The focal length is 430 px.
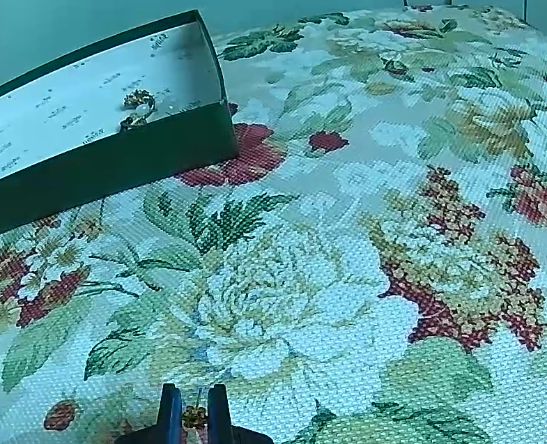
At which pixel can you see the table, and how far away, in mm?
(439, 205), 185 mm

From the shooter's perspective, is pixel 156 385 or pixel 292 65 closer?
pixel 156 385

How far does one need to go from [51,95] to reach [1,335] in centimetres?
28.6

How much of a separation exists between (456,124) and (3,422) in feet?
0.891

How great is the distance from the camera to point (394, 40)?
1.078ft

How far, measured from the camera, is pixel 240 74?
31.4 centimetres

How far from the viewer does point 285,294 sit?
6.36 inches

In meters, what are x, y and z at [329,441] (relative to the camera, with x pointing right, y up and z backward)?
(0.019, -0.066, -0.119)

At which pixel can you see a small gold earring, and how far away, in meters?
[193,416], 0.130 meters

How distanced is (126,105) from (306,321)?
0.229 metres

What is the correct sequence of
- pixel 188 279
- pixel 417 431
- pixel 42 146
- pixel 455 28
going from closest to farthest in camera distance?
pixel 417 431, pixel 188 279, pixel 42 146, pixel 455 28

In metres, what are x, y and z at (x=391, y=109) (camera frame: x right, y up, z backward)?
(0.072, 0.069, -0.248)

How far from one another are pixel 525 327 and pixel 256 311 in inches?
4.08

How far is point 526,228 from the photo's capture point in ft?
0.554

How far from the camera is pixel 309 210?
0.194 m

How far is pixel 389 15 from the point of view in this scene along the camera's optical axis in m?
0.374

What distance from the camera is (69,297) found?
7.02 inches

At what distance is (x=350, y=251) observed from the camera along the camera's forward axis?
173 millimetres
